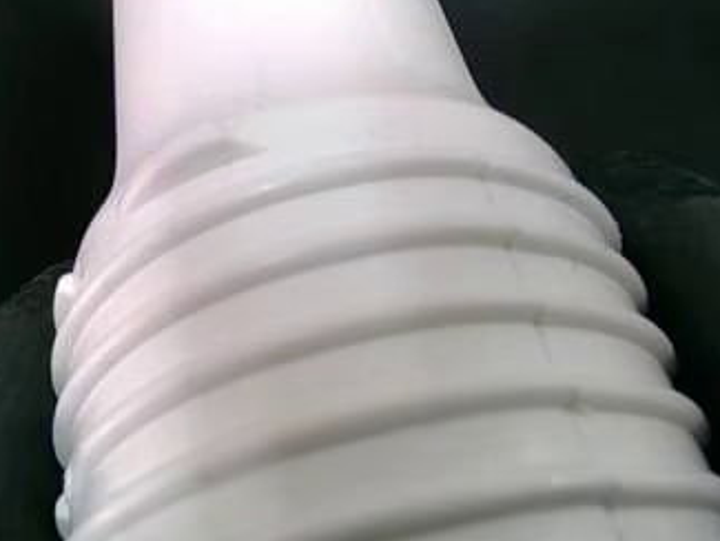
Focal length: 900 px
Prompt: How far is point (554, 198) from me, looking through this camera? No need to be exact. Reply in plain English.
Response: The distance between the camera and point (554, 198) comes out to 3 inches.

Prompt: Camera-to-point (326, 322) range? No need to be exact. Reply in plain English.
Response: The z-distance from the camera to point (326, 322) is 2 inches.

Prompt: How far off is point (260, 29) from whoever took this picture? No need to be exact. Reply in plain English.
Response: The camera is separated from point (260, 29) by 3 inches.

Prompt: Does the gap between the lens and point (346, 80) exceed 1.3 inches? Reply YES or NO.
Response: YES

